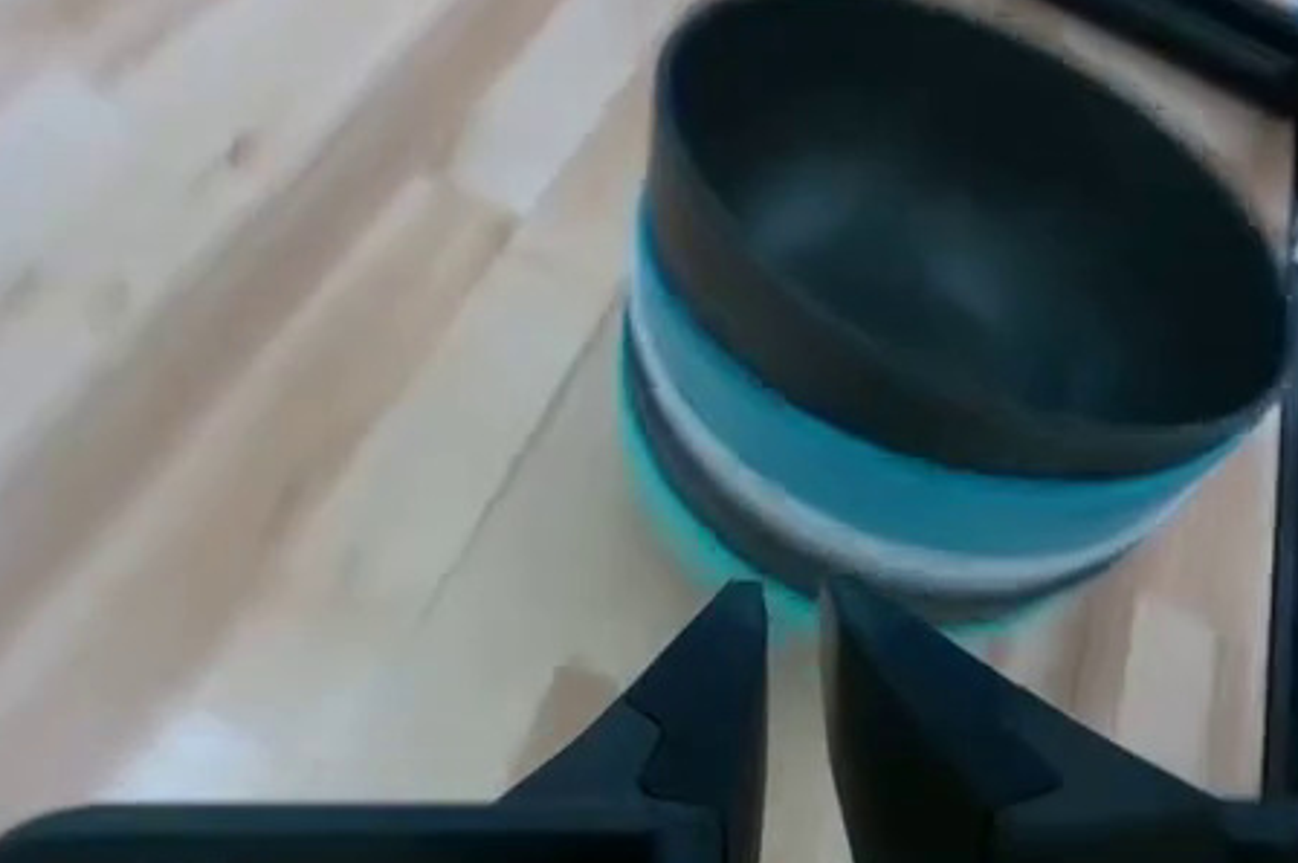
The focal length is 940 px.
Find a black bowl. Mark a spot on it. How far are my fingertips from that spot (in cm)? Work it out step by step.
Where the fingertips would meet: at (788, 620), depth ~ 11.0 cm
Black bowl: at (960, 247), depth ~ 26.0 cm
Ahead = object depth - fingertip depth = 26.0 - 11.0 = 15.0 cm
Right of the fingertips ~ 6.2 cm
Down from the fingertips ~ -7.7 cm
Distance = sqrt(ahead**2 + right**2 + down**2) = sqrt(15.0**2 + 6.2**2 + (-7.7)**2) = 18.0 cm
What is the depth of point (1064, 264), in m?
0.254
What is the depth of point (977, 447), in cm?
16.2
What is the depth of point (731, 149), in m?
0.232
